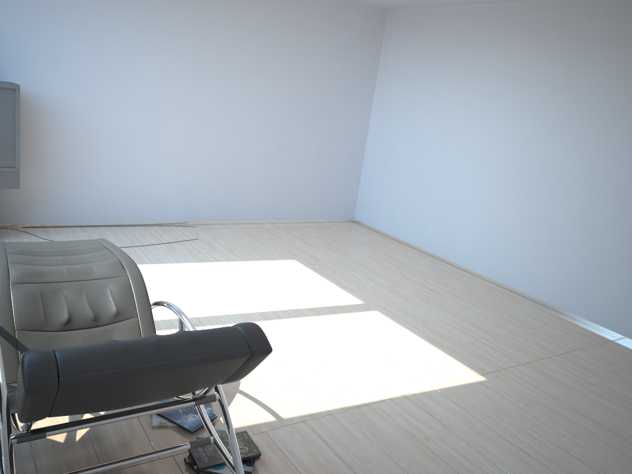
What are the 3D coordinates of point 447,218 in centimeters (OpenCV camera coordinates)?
(158, -22, 656)

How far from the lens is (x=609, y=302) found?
499 cm

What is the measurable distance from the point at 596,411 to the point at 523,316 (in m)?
1.61

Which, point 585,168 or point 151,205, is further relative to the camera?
point 151,205

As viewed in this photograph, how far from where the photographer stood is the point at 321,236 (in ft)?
22.9

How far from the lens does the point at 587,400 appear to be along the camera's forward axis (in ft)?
12.2

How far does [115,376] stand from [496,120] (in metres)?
5.34

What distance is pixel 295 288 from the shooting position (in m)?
5.02

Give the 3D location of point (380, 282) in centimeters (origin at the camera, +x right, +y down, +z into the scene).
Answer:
(65, 46, 551)

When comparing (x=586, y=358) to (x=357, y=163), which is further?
(x=357, y=163)

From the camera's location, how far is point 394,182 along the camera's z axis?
7320 mm

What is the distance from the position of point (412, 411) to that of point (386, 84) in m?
5.18

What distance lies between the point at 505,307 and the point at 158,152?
4.07 metres

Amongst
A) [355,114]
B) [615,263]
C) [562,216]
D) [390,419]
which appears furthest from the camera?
[355,114]

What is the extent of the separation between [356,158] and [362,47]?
149cm

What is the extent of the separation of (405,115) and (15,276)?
546 centimetres

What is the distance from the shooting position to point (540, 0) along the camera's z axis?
18.0ft

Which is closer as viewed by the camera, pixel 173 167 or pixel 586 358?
pixel 586 358

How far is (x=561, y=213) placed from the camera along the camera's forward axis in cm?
535

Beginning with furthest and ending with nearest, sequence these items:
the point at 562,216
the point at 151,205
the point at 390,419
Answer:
1. the point at 151,205
2. the point at 562,216
3. the point at 390,419

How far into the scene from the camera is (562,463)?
9.75ft

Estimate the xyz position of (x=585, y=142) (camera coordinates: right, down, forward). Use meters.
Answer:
(2.53, -0.89, 5.13)

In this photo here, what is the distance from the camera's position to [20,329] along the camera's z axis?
2494mm
